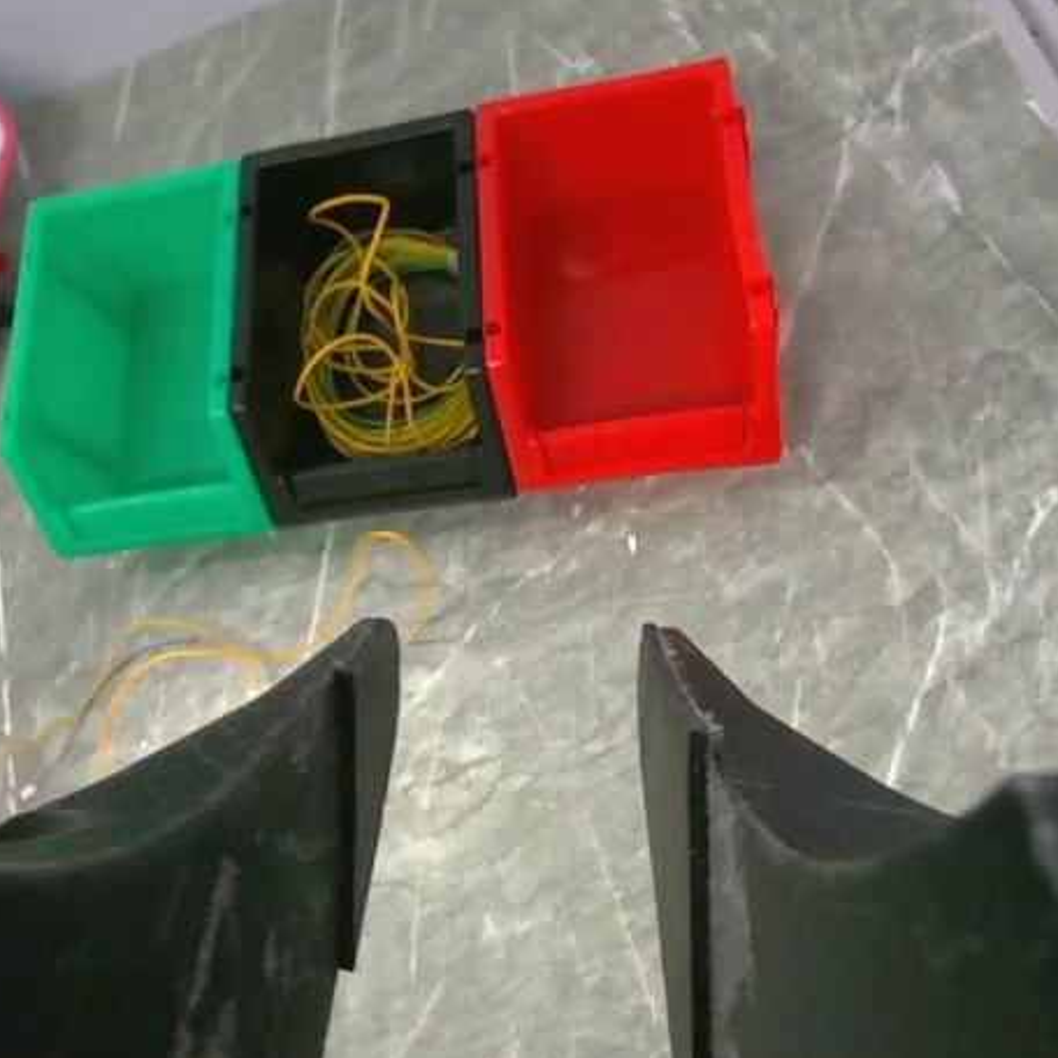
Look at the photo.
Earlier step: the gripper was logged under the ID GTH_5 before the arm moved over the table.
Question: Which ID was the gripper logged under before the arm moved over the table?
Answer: The gripper was logged under the ID GTH_5.

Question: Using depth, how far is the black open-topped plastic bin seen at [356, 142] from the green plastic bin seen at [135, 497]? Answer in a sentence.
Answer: The black open-topped plastic bin seen at [356, 142] and the green plastic bin seen at [135, 497] sit about 202 millimetres from each other.

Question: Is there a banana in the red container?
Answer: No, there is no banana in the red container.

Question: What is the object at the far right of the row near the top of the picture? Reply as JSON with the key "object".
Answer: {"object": "red plastic bin"}

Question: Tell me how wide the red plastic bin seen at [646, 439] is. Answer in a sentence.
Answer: The real width of the red plastic bin seen at [646, 439] is roughly 120 millimetres.

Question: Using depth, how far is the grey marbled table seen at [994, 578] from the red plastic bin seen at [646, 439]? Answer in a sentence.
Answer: The distance separating the grey marbled table seen at [994, 578] and the red plastic bin seen at [646, 439] is roughly 162 millimetres.

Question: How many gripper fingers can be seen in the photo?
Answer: Two gripper fingers can be seen.

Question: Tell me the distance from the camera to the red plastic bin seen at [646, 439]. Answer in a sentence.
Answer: The distance from the camera to the red plastic bin seen at [646, 439] is 445 millimetres.

